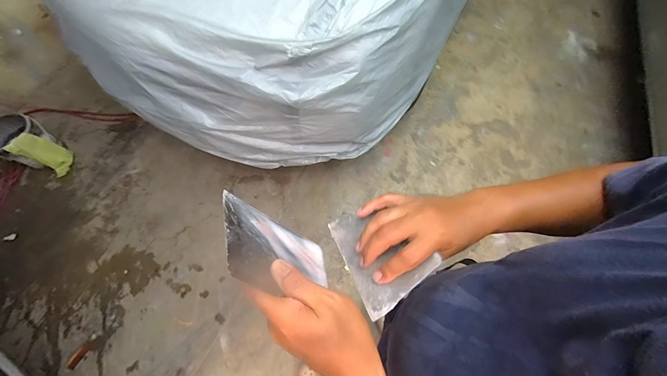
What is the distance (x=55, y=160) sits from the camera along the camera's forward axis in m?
1.708

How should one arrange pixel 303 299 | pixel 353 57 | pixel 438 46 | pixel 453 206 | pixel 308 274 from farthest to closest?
pixel 438 46, pixel 353 57, pixel 453 206, pixel 308 274, pixel 303 299

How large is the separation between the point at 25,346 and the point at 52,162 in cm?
94.7

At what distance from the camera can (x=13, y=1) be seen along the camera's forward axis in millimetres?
1708

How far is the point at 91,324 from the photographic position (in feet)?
4.589

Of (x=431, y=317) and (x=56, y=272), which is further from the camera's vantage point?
(x=56, y=272)

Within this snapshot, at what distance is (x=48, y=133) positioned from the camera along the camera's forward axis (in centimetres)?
174.7

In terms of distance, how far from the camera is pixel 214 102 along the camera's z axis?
3.545 feet

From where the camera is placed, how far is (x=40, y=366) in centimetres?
133.2

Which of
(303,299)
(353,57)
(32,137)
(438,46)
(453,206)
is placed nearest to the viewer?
(303,299)

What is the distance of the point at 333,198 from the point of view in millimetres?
1602

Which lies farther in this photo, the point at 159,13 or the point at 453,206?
the point at 159,13

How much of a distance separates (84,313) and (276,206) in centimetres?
102.1

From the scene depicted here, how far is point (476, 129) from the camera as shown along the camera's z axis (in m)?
1.717

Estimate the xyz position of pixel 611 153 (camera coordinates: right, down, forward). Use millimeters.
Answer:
(1651, -203, 1771)

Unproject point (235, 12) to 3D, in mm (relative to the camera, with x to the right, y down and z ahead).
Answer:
(-303, -546, 928)

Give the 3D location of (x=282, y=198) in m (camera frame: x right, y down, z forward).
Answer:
(-0.270, 0.057, 1.588)

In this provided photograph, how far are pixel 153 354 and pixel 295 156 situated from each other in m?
1.106

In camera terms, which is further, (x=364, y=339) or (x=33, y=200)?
(x=33, y=200)

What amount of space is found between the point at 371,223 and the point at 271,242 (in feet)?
0.396

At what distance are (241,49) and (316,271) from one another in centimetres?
84.8

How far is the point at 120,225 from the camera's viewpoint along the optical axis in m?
1.577

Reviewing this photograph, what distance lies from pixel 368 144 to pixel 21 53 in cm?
221.0
